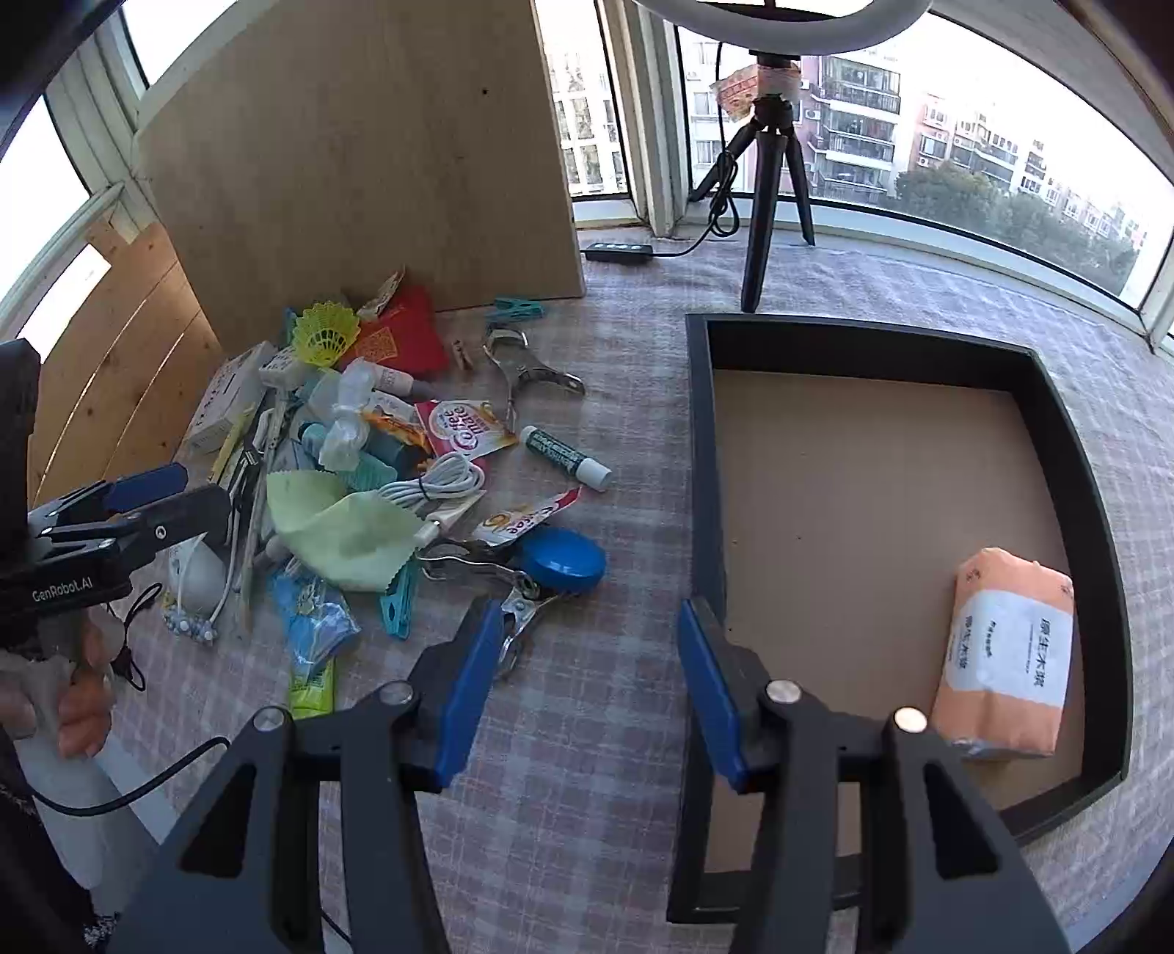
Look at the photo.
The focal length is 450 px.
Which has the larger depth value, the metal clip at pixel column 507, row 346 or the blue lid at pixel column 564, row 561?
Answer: The metal clip sits farther back.
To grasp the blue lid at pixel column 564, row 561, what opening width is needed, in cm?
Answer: 4.7 cm wide.
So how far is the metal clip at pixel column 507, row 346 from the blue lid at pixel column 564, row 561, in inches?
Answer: My estimate is 8.6 in.
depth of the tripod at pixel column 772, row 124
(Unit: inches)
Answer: The depth is 9.7 in.
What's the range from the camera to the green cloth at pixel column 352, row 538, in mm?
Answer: That's 274 mm.
